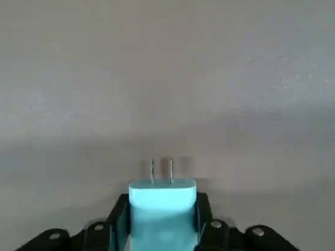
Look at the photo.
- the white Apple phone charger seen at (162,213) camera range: 5 inches
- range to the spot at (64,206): 7 inches
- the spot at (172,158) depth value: 7 inches
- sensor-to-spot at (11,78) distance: 7 inches
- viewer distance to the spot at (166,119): 7 inches
